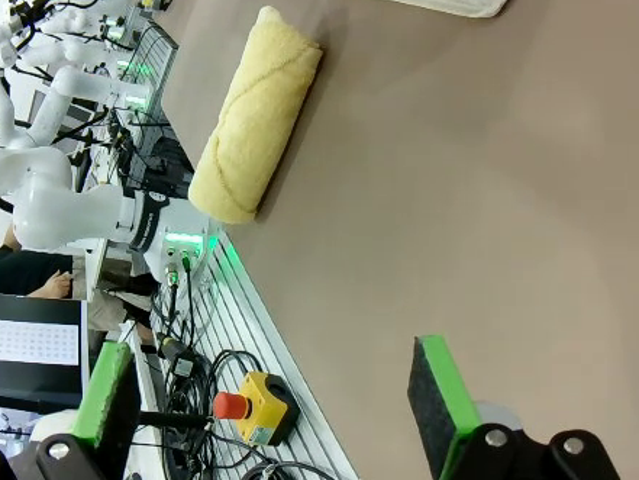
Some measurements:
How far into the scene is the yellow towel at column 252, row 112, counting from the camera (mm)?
512 millimeters

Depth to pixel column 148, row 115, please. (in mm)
2033 millimeters

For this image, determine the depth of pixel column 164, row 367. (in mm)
1100 millimeters

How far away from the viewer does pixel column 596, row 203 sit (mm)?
249 millimeters

